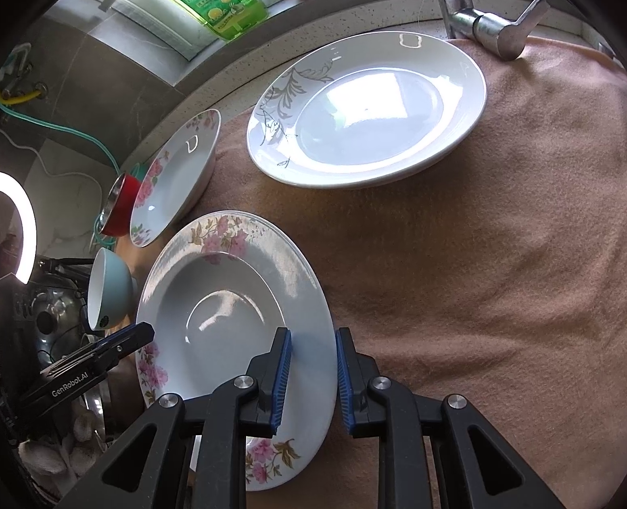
Q1. depth check: the surface at x=182, y=430 beyond the surface at x=339, y=256? Reply YES or NO.
A1. NO

Q2. I'd like to know which is nearer the camera: the surface at x=234, y=142 or the surface at x=149, y=353.
A2. surface at x=149, y=353

Q3. Can you estimate how far the surface at x=182, y=430 is from the surface at x=266, y=316 in centimeters? Round it. Number only.
A3. 9

Q4. What's the depth of the surface at x=401, y=142 in this frame in centimeters? Round it. Number only.
A4. 14

Q5. Can you tell how far the surface at x=362, y=222 is from the camera in centimeters? Round it. Number only.
A5. 14

Q6. What distance is the surface at x=266, y=316 from the camera at in centimeters? Round it. Number only.
A6. 15

